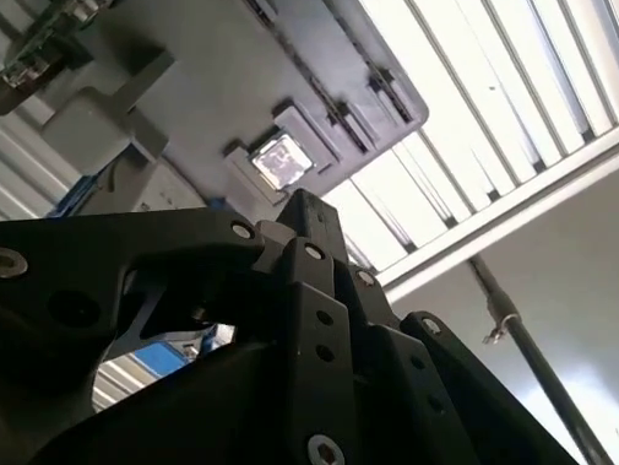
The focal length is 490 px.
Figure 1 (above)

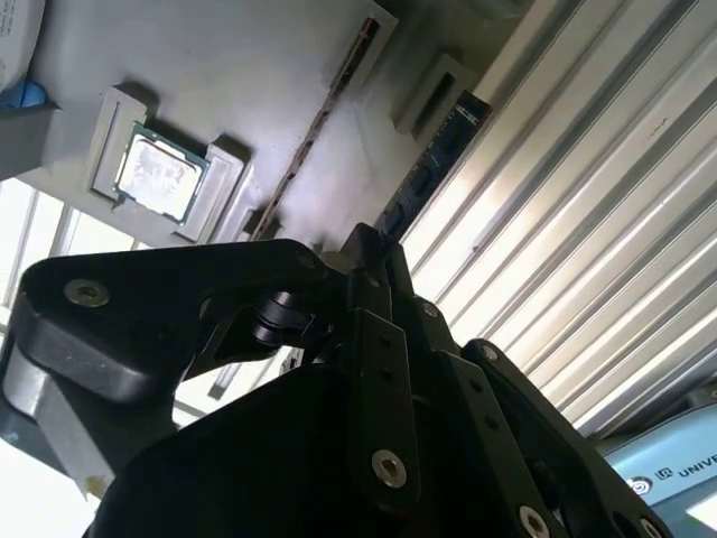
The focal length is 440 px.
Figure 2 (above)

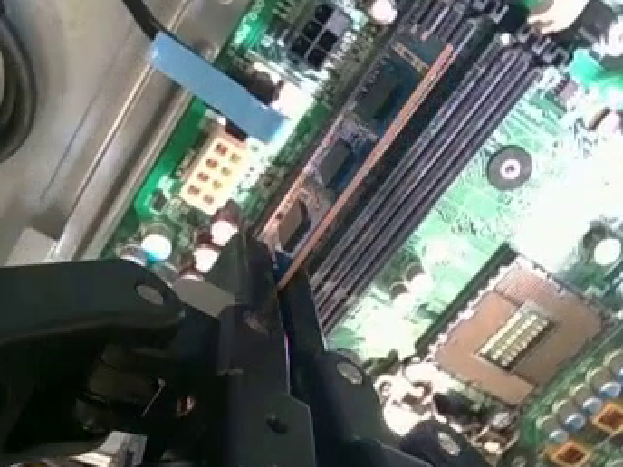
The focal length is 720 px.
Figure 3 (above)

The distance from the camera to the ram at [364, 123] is 18.2 centimeters.
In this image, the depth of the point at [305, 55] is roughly 17.1 centimeters.
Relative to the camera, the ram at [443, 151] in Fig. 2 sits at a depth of 13.8 centimeters.
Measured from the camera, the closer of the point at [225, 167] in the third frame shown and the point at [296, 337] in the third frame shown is the point at [296, 337] in the third frame shown.
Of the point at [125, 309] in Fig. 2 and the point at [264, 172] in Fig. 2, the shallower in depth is the point at [125, 309] in Fig. 2.
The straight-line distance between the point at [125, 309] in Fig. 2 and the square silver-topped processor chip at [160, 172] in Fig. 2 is 14.8 centimeters.
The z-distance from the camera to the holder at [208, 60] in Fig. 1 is 31.7 centimeters.
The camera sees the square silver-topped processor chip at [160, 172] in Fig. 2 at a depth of 20.3 centimeters.
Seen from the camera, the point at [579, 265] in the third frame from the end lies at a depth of 102.1 centimeters.
